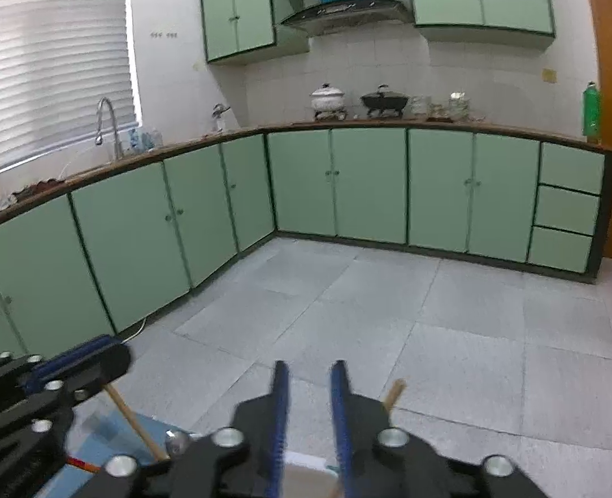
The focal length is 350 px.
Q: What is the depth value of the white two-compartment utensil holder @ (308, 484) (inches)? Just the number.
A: 8.7
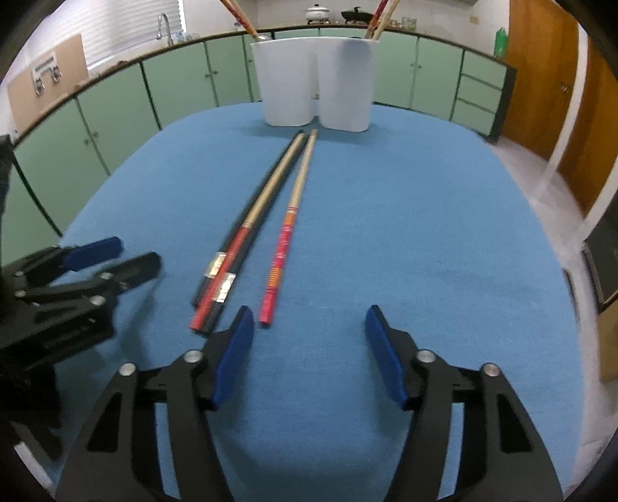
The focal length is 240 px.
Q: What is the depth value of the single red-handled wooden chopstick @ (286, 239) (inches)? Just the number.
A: 6.5
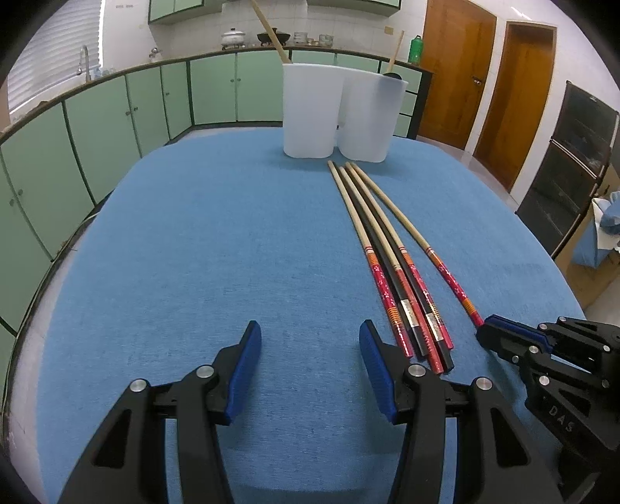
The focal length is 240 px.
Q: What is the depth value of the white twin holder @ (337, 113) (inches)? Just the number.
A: 9.4
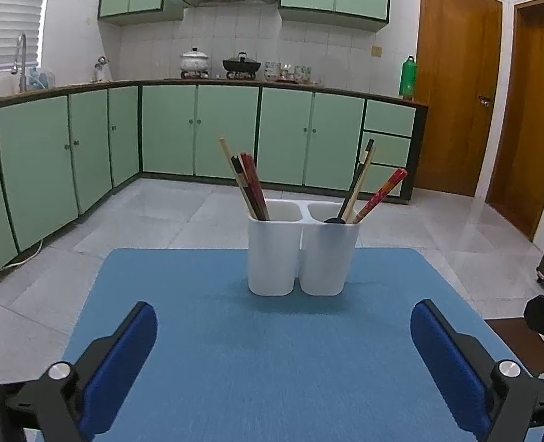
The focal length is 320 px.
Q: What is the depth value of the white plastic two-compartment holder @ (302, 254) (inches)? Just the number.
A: 17.1
